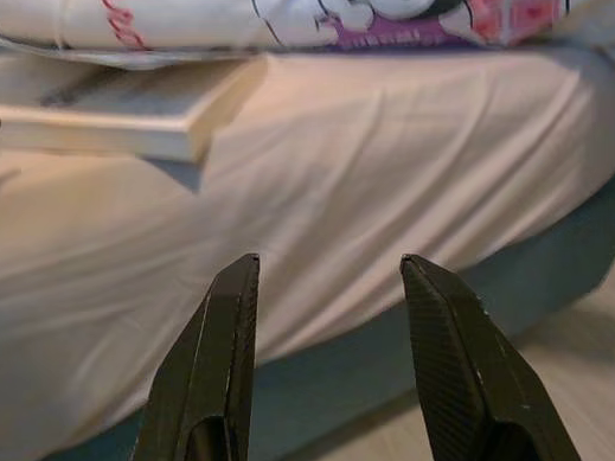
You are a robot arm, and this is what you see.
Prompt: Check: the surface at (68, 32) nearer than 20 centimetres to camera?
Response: nope

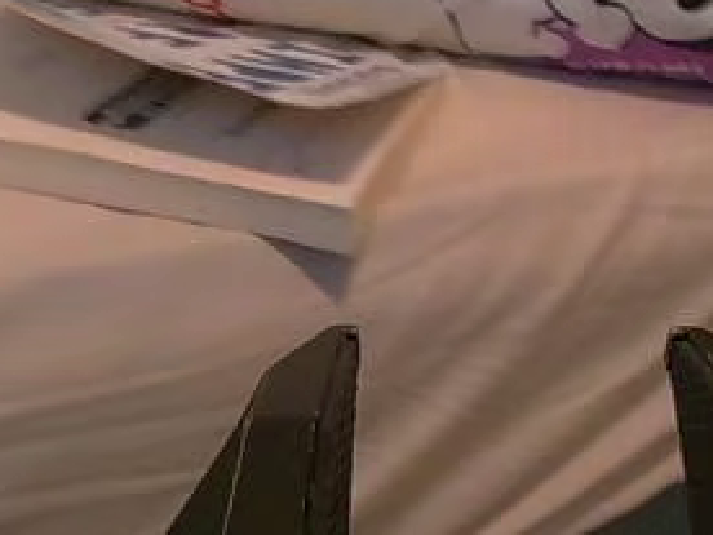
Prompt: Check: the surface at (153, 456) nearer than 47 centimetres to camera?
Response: yep

